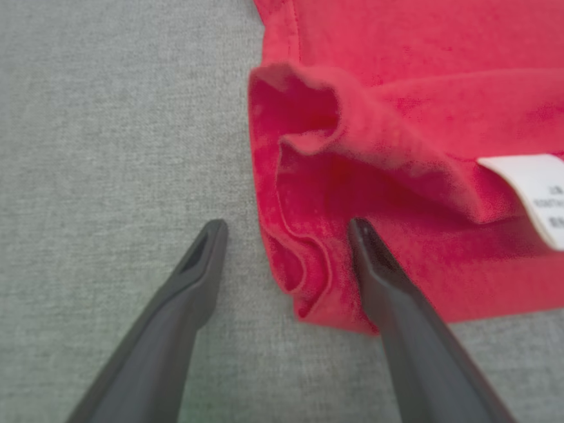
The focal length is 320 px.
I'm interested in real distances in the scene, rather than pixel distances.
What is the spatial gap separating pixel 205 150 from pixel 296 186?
1.53 inches

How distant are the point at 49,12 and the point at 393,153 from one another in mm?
194

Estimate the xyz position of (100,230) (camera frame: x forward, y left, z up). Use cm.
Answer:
(10.7, 6.0, -0.6)

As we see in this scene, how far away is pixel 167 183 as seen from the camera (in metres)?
0.111

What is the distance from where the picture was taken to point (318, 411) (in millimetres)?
83

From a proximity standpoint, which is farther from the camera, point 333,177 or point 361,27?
point 361,27

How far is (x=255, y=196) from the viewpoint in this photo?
105 millimetres

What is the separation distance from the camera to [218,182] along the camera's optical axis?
0.358 ft

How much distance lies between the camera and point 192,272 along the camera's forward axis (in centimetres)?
8.0

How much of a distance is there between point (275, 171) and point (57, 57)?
0.124m

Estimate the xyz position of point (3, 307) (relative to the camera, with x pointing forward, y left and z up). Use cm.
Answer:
(10.2, 8.9, -3.1)

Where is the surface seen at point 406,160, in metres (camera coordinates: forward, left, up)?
(0.079, -0.032, 0.013)

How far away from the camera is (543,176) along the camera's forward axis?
0.077 meters

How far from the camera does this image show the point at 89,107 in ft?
0.423

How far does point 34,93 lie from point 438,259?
6.79 inches

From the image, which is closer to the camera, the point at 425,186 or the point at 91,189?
the point at 425,186

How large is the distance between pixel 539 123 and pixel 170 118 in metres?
0.130

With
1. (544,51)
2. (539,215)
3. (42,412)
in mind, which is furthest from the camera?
(544,51)

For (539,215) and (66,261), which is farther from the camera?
(66,261)

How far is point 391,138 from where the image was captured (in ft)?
0.251

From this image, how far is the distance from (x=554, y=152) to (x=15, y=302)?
18.0cm

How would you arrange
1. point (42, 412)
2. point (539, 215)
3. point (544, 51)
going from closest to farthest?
point (539, 215) < point (42, 412) < point (544, 51)

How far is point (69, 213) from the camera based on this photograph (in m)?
0.111
